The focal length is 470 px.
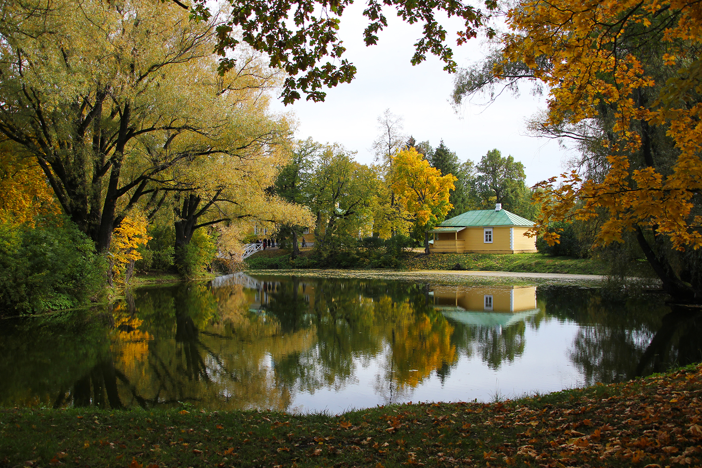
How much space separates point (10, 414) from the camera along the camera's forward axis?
5647 millimetres

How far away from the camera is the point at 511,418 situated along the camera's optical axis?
5841 millimetres

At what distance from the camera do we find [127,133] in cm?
1707

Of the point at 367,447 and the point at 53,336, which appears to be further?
the point at 53,336

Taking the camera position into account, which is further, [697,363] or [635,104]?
[635,104]

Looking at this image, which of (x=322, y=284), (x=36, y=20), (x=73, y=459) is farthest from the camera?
(x=322, y=284)

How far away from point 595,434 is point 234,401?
5.35 m

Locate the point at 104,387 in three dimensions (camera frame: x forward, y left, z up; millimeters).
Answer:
(8419, 4416, -2752)

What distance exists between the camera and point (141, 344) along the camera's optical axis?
38.8ft

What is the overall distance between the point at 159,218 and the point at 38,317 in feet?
36.9

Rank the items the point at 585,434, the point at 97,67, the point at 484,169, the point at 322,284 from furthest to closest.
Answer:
1. the point at 484,169
2. the point at 322,284
3. the point at 97,67
4. the point at 585,434

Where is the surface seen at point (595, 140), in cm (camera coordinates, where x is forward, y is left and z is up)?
(1676, -861, 329)

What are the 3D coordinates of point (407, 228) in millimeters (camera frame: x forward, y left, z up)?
(40431, -4798, 417)

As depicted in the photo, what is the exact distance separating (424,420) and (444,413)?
0.49 metres

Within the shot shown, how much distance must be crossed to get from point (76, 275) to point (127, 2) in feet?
31.1

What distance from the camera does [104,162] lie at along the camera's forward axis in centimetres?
1728

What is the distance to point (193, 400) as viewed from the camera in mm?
7799

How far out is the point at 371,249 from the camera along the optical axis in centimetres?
4314

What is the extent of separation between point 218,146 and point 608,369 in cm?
1533

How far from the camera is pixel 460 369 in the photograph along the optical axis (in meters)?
9.58

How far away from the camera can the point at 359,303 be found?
19735 millimetres

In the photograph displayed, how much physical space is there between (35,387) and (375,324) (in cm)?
907

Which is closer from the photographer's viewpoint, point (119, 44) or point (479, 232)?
point (119, 44)
